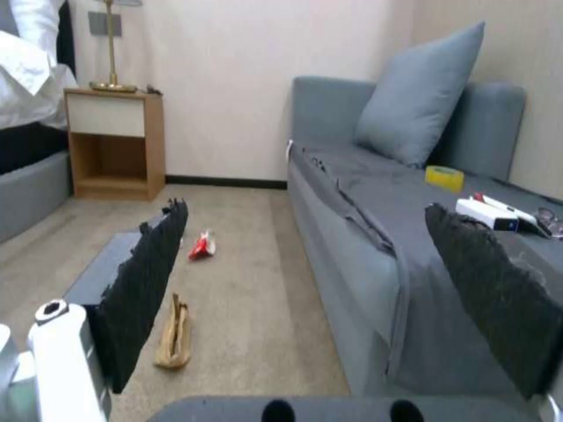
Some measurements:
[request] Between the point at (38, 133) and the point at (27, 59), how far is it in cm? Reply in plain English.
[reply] In the real scene, the point at (27, 59) and the point at (38, 133) are separated by 27.5 cm, point to point.
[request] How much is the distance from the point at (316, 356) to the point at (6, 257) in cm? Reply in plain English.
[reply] Straight-line distance, the point at (316, 356) to the point at (6, 257): 114.4 cm.
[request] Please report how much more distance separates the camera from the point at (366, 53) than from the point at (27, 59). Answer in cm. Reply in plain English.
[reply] Seen from the camera, the point at (366, 53) lies further off than the point at (27, 59) by about 72.2 cm.
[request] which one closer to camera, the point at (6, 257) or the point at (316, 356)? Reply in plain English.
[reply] Checking the point at (6, 257) against the point at (316, 356), the one with less depth is the point at (316, 356).
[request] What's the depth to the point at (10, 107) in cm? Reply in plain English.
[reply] From the viewpoint of this photo, the point at (10, 107) is 113.8 cm away.
